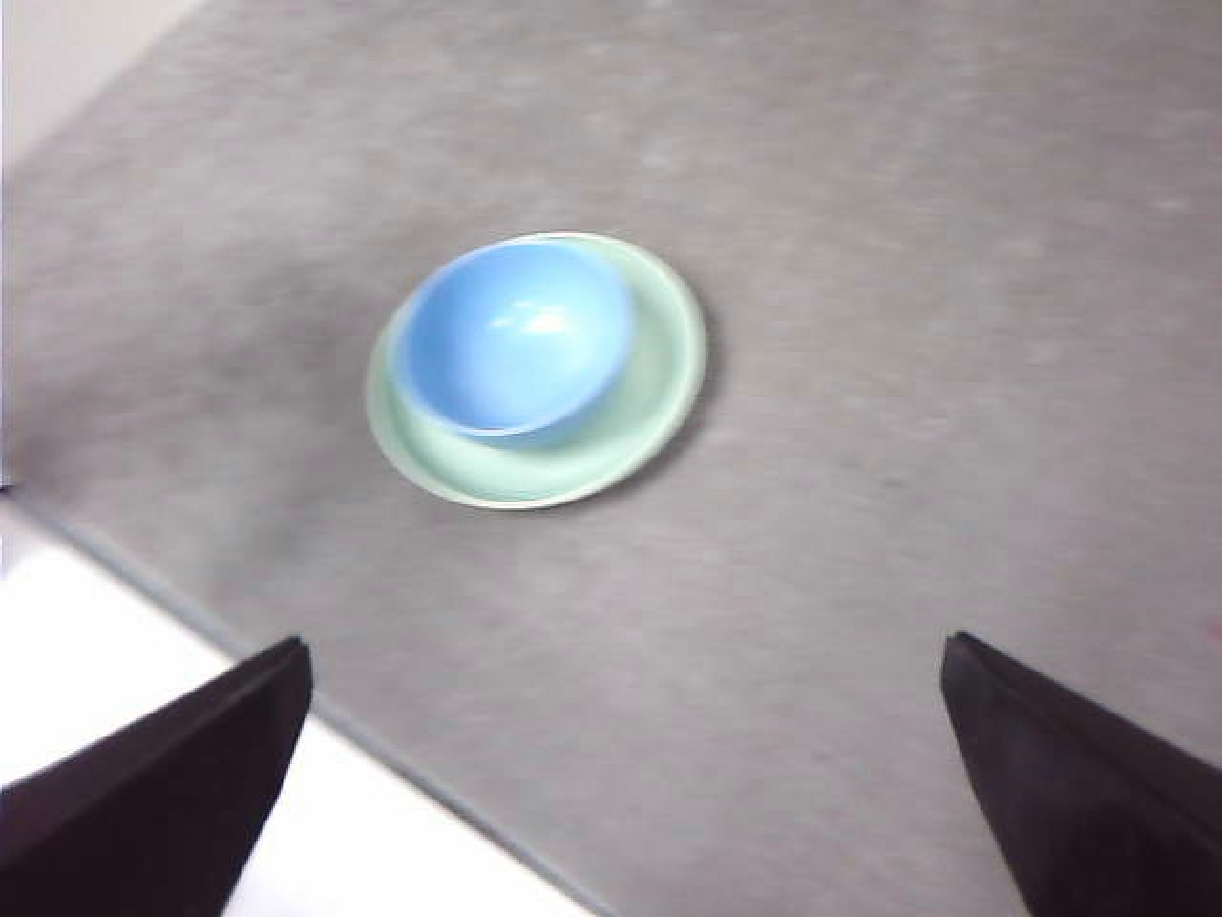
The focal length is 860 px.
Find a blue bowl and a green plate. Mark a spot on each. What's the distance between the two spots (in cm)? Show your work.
Blue bowl: at (510, 342), depth ≈ 52.7 cm
Green plate: at (652, 400), depth ≈ 50.2 cm
Difference in the image plane ≈ 9.3 cm
Depth difference = 52.7 − 50.2 = 2.5 cm
Total distance = √(difference in the image plane² + depth difference²) = √(9.3² + 2.5²) = 9.6 cm
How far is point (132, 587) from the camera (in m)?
0.509
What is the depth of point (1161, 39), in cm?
58.2
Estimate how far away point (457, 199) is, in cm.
62.3
